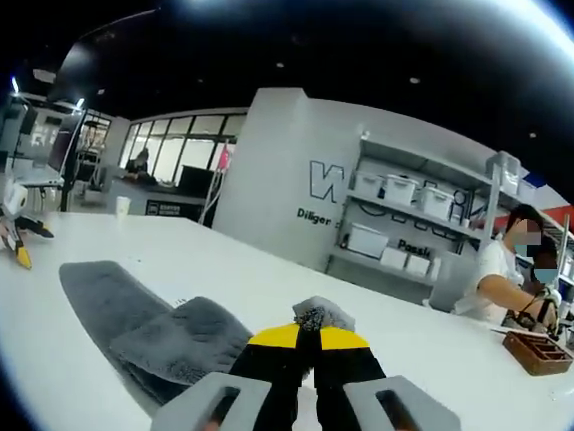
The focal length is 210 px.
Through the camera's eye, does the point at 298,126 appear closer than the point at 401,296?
No

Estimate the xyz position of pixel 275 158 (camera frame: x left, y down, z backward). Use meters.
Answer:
(0.156, -0.752, -2.719)

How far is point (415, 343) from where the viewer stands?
0.383 m

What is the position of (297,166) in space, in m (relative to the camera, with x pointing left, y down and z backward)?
(-0.132, -0.639, -2.703)

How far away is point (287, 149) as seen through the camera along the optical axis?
2.650 metres

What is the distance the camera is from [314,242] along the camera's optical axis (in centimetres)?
256.9

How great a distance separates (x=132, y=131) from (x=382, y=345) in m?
7.769

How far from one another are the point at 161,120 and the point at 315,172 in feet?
15.816

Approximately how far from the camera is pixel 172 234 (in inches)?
30.56

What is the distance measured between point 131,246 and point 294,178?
233.8 cm

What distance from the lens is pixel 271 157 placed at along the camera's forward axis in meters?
2.737

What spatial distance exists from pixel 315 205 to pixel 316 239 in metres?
0.420

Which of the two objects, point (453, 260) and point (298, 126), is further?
point (298, 126)

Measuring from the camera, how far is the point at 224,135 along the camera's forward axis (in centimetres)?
381.4

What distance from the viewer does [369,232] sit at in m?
1.977

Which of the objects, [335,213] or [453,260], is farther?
[335,213]

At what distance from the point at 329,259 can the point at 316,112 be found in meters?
1.975

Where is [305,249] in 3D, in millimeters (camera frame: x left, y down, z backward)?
(-229, 423, -2599)

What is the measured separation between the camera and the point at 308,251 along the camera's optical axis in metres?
2.585

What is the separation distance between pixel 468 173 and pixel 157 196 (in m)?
3.267

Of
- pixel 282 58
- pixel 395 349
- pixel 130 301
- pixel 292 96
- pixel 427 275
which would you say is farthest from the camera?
pixel 292 96

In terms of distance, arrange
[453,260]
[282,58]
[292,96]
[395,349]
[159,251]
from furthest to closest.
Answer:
[292,96] → [282,58] → [453,260] → [159,251] → [395,349]

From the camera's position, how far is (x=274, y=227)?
2748 mm
